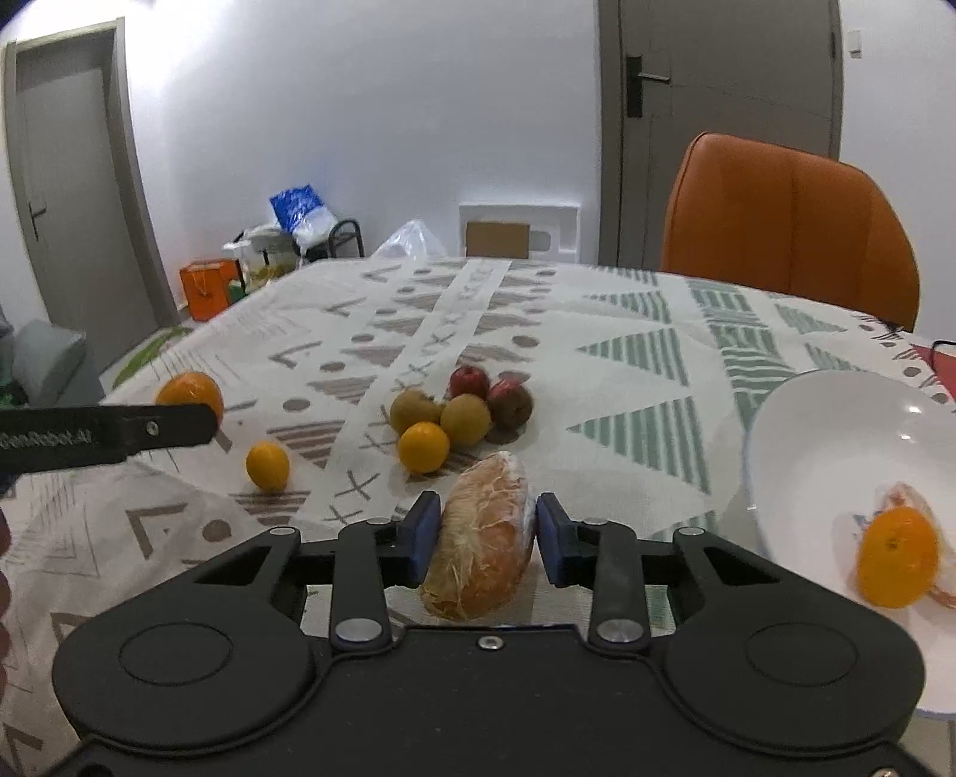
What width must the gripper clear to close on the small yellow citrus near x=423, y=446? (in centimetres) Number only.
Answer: 2.5
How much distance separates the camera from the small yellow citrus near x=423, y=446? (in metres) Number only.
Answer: 0.208
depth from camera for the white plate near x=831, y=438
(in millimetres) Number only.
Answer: 193
